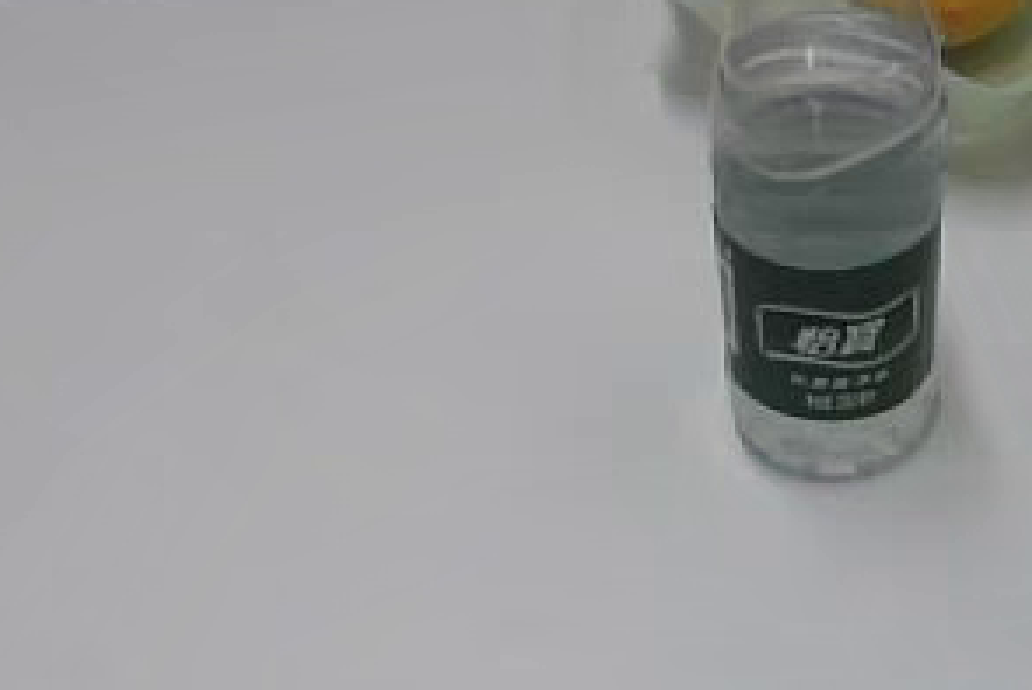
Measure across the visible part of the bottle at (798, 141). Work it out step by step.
Physical size ~ 5.5 cm
Edge pixels: (715, 141), (946, 141)
Size in pixels = 946 - 715 = 231 px
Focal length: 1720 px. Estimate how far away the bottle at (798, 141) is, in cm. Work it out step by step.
Depth = focal length * physical size / size in pixels = 1720 * 5.5 / 231 = 41.0 cm
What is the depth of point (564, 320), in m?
0.533
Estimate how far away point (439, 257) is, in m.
0.558
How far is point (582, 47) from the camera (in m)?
0.633
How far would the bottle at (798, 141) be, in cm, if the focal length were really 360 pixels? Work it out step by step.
Depth = focal length * physical size / size in pixels = 360 * 5.5 / 231 = 8.6 cm
